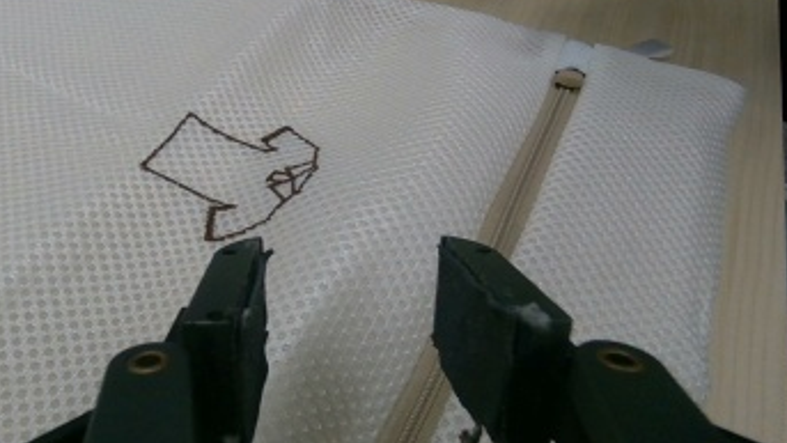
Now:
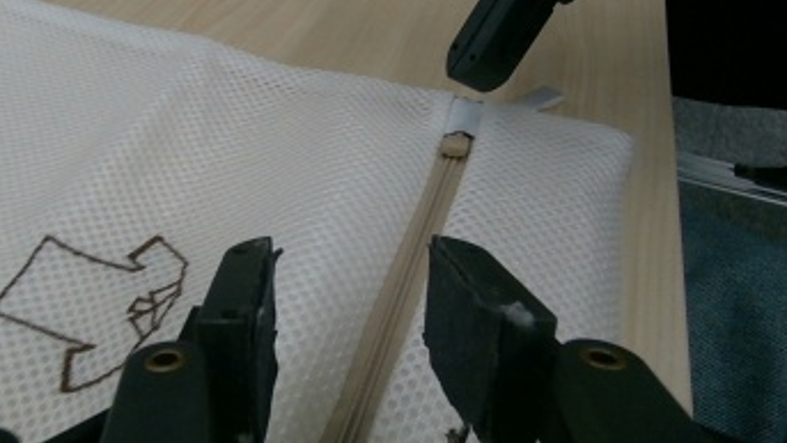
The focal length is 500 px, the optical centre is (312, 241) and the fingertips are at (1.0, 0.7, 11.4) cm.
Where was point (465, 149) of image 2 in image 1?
[579, 82]
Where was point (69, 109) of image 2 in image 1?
[202, 13]
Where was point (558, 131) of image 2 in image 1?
[669, 77]
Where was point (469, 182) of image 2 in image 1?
[581, 113]
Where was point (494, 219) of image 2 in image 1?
[605, 147]
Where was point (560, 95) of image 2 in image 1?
[669, 48]
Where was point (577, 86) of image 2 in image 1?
[684, 40]
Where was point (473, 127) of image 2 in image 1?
[584, 66]
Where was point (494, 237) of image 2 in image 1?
[606, 163]
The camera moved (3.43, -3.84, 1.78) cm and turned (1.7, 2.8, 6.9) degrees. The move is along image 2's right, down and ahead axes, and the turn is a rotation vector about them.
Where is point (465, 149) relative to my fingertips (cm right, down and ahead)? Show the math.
In image 1: (579, 82)
Lens distortion: small
Without the rotation = (579, 82) rotated by (-1.7, -2.8, -6.9) degrees = (527, 73)
Shift in y = 73 - 149 = -76 px
Pixels from centre = 73 - 241 = -168 px
Depth = (focal length · move down - pixels from centre · move ahead) / shift = (500 · (-3.84) - (-168) · 1.78) / (-76) = (-1920 - (-299.04)) / (-76) = -1620.96 / (-76) = 21.3 cm
Right of the camera = (x - centre x) · depth / focal length = (465 - 312) · 21.3 / 500 = 6.5 cm
Down from the camera = (y - centre y) · depth / focal length = (149 - 241) · 21.3 / 500 = -3.9 cm
From the fingertips = (right, down, depth) - fingertips = (6.5, -3.9, 21.3) - (1.0, 0.7, 11.4) = (5.5, -4.6, 9.9) cm
Between the fingers? no
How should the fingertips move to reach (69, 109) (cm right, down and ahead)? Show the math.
In image 1: (202, 13)
Lens distortion: small
Without the rotation = (202, 13) rotated by (-1.7, -2.8, -6.9) degrees = (152, 44)
Shift in x = 152 - 69 = 83 px
Pixels from centre = 152 - 312 = -160 px
Depth = (focal length · move right - pixels from centre · move ahead) / shift = (500 · 3.43 - (-160) · 1.78) / 83 = (1715 - (-284.8)) / 83 = 1999.8 / 83 = 24.1 cm
Right of the camera = (x - centre x) · depth / focal length = (69 - 312) · 24.1 / 500 = -11.7 cm
Down from the camera = (y - centre y) · depth / focal length = (109 - 241) · 24.1 / 500 = -6.4 cm
From the fingertips = (right, down, depth) - fingertips = (-11.7, -6.4, 24.1) - (1.0, 0.7, 11.4) = (-12.7, -7.1, 12.7) cm
Between the fingers? no
